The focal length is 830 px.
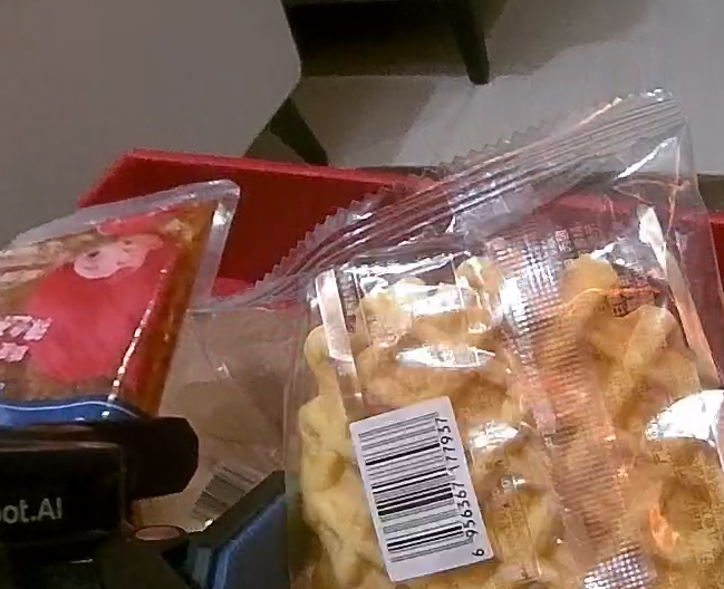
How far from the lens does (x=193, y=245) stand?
0.228 metres

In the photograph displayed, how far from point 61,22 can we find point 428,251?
0.474 m

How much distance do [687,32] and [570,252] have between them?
35.65 inches

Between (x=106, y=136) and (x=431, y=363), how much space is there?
1.669 ft

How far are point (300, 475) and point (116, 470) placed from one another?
3.4cm

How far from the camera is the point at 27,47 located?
1.617 feet

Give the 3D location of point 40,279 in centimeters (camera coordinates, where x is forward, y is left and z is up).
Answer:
(22.5, 9.2, 0.4)

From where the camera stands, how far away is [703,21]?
91.5cm

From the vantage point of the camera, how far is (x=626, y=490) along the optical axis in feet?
0.368

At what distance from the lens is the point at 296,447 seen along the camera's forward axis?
13.2cm

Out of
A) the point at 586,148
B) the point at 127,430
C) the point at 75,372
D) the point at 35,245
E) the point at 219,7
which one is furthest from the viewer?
the point at 219,7

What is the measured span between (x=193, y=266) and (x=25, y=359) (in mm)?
53

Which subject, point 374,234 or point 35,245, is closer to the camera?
point 374,234

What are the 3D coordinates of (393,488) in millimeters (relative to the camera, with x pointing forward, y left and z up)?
(120, -4, -28)

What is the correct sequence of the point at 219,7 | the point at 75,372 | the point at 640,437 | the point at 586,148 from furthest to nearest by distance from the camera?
1. the point at 219,7
2. the point at 75,372
3. the point at 586,148
4. the point at 640,437

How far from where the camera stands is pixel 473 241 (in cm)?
13.2

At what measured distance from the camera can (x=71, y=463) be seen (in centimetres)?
12.9

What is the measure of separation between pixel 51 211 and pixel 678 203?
49.1 cm

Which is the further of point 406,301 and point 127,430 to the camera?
point 127,430

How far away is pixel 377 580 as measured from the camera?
0.387 feet

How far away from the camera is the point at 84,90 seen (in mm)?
548

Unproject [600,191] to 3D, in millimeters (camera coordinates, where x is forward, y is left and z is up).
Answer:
(130, -38, 17)

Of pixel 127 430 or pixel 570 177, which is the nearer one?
pixel 570 177
